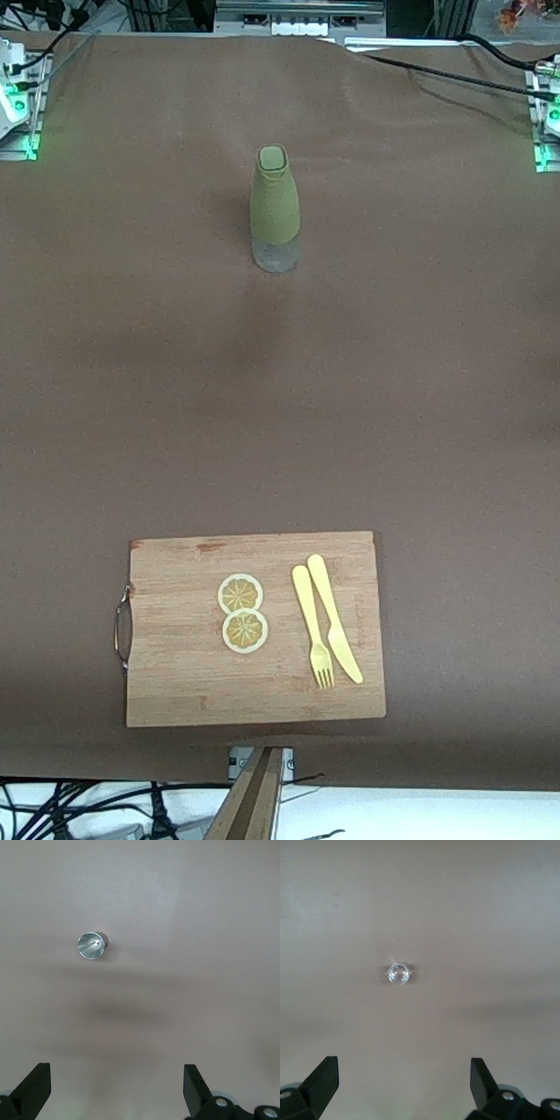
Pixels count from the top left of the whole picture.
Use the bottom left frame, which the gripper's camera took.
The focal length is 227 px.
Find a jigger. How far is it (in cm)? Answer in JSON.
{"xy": [91, 945], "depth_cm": 40.9}
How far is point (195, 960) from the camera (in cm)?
52.7
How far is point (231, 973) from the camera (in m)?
0.54
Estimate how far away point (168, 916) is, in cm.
50.3
